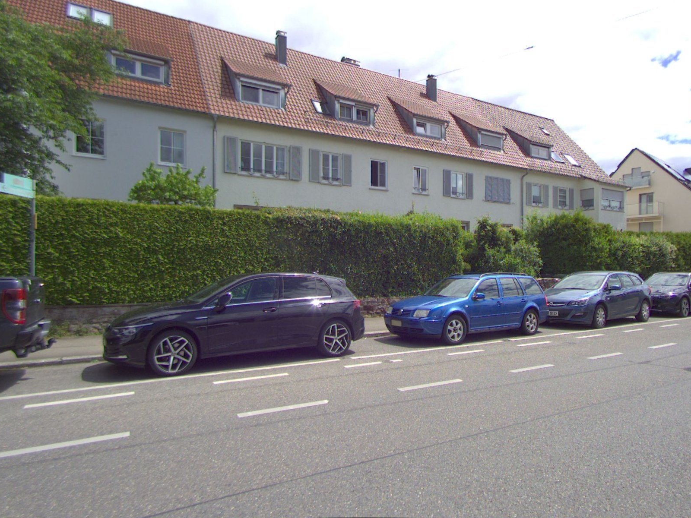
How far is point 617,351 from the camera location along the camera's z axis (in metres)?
7.48

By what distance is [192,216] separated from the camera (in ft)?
33.7

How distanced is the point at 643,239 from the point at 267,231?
59.7ft

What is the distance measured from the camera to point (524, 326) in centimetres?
995

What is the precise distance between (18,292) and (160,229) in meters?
4.48

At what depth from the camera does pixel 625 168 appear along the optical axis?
41742 mm

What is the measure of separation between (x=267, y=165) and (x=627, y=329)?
18678 millimetres

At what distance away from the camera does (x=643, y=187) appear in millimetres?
40475

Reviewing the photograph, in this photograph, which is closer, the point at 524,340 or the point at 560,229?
the point at 524,340

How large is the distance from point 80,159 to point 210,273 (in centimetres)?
979

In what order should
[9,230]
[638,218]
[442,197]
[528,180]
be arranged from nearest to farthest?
[9,230] < [442,197] < [528,180] < [638,218]

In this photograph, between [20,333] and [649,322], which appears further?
[649,322]

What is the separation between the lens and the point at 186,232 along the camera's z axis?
33.3 ft

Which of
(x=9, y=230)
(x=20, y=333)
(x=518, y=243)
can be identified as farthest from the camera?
(x=518, y=243)

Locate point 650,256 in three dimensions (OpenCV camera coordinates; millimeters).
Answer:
(14516, -133, 19537)

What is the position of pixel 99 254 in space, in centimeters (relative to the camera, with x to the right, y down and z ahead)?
(-521, -8, 929)

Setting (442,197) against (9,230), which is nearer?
(9,230)

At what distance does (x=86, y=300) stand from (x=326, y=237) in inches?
226

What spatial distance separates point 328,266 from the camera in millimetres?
11804

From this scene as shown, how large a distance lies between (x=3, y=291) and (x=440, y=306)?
22.5 ft

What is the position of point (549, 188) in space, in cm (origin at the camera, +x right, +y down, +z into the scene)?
(1443, -477, 2947)

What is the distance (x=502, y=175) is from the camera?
27.2 m

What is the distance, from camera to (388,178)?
23.0 metres
